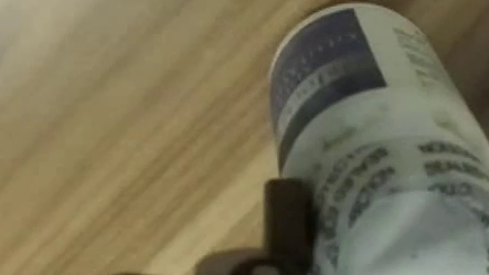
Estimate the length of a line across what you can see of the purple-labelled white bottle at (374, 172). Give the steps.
True span ~ 3.6 cm
Edge pixels: (313, 192), (485, 137)
Apparent span = sqrt((485 - 313)**2 + (192 - 137)**2) = 181 px
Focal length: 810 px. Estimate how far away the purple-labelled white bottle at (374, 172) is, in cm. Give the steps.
Distance = focal length * true span / apparent span = 810 * 3.6 / 181 = 16.1 cm
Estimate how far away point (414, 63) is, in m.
0.181
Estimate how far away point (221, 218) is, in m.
0.254
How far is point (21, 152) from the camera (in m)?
0.246
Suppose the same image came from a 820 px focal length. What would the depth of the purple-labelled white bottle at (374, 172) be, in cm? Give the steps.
Distance = focal length * true span / apparent span = 820 * 3.6 / 181 = 16.3 cm
